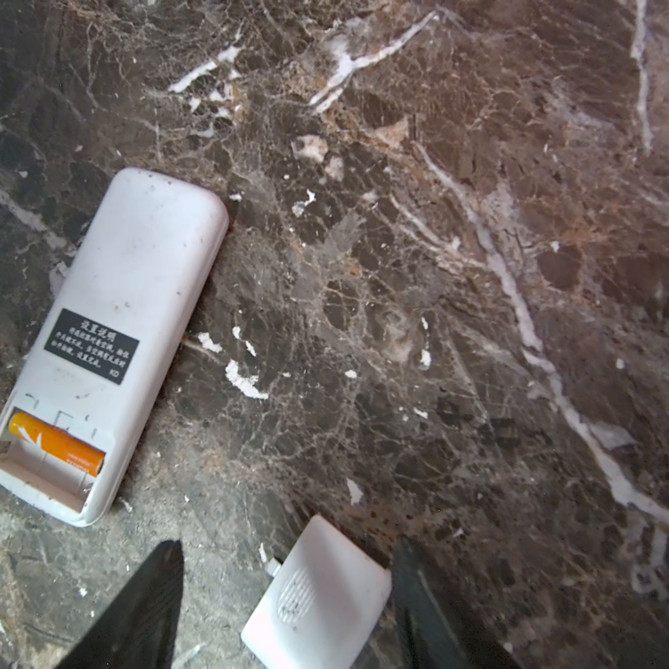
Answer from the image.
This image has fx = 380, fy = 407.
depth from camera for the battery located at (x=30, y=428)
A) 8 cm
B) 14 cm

B

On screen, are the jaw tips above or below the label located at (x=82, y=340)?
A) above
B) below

B

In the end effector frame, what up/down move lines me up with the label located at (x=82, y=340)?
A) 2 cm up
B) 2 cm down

A

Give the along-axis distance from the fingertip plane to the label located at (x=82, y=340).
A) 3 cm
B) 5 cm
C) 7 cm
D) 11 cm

C

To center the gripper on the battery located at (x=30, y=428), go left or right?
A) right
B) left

B

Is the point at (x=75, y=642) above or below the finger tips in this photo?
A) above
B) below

B

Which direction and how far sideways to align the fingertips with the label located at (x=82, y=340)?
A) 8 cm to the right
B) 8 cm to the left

B

